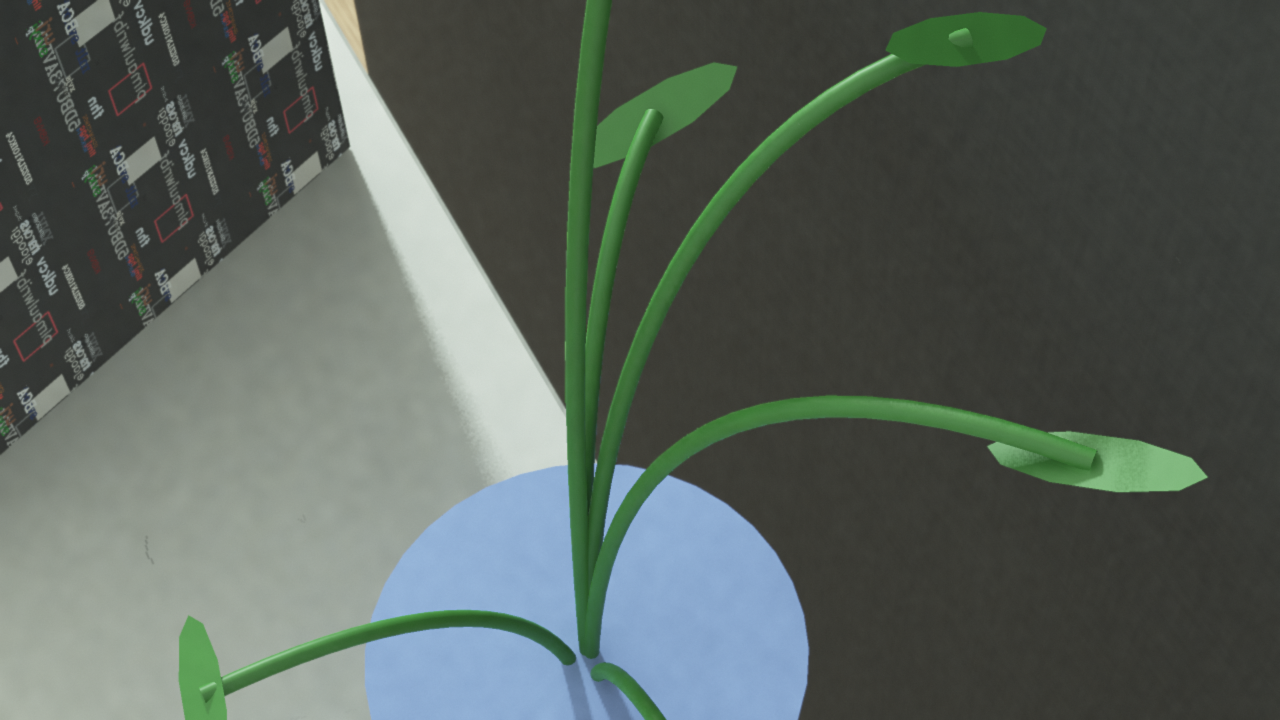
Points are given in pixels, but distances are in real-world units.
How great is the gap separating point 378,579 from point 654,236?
0.442 metres

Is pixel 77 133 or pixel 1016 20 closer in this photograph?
pixel 1016 20

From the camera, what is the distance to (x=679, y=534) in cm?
49.7

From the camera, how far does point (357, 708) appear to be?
0.579 meters

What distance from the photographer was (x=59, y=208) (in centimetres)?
59.9

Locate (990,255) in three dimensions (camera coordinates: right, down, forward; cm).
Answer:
(11.9, -3.5, 66.0)

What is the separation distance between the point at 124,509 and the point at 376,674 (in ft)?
0.591

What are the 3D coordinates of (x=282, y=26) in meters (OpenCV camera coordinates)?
(-0.118, -0.110, 0.644)

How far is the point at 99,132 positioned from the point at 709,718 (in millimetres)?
273

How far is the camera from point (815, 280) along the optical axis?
0.823m

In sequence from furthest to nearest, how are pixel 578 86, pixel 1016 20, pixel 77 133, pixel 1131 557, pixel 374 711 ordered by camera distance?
pixel 1131 557 → pixel 77 133 → pixel 374 711 → pixel 1016 20 → pixel 578 86

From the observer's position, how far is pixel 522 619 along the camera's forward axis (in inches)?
17.76

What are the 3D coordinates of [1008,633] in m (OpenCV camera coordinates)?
(0.148, 0.109, 0.778)

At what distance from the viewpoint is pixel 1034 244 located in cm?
62.7

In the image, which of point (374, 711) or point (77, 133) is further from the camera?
point (77, 133)

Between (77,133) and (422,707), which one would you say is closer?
(422,707)

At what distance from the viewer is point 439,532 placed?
499 millimetres

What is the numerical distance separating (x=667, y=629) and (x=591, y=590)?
0.131 feet

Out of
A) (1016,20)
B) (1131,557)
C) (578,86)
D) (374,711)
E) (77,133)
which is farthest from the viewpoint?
(1131,557)

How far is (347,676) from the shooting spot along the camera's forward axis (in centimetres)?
58.5

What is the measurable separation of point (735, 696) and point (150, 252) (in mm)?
282

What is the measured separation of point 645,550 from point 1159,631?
238mm

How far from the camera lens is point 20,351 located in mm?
617
